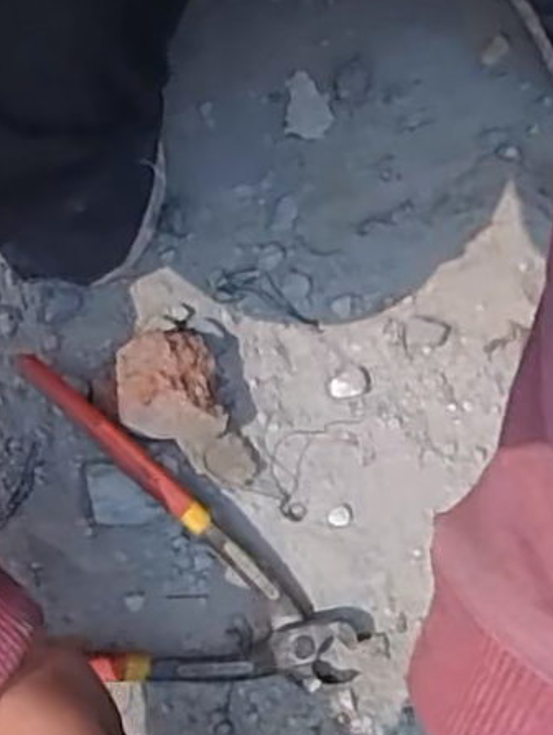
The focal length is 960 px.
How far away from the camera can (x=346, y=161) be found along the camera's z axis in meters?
0.567

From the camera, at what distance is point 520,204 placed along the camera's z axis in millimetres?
575

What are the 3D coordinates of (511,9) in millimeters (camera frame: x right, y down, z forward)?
(140, -216, 607)

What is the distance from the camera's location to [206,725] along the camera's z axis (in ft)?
1.527

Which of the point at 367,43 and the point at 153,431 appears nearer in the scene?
the point at 153,431

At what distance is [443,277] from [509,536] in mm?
289

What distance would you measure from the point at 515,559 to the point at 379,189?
32.5cm

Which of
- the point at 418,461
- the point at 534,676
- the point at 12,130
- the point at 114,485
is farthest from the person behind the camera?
the point at 418,461

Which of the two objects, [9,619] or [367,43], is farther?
[367,43]

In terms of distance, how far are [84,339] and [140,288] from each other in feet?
0.140

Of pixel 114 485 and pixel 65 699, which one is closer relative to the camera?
pixel 65 699

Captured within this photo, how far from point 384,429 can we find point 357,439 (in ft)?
0.051

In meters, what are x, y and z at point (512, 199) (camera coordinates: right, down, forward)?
(0.134, -0.096, 0.575)

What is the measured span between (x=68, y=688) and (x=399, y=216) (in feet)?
1.075

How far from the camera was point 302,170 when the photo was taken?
56.3 cm

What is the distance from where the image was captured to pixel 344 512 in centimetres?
50.6

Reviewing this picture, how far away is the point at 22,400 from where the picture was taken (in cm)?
49.5

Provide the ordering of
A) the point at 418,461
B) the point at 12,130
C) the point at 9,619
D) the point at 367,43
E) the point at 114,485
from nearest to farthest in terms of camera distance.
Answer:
1. the point at 12,130
2. the point at 9,619
3. the point at 114,485
4. the point at 418,461
5. the point at 367,43

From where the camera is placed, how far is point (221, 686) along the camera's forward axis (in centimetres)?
47.2

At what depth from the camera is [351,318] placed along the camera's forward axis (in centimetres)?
54.5

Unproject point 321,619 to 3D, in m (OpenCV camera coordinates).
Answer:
(0.022, 0.124, 0.476)

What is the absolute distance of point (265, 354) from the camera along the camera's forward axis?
532mm

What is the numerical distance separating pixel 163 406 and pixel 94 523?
0.226 ft
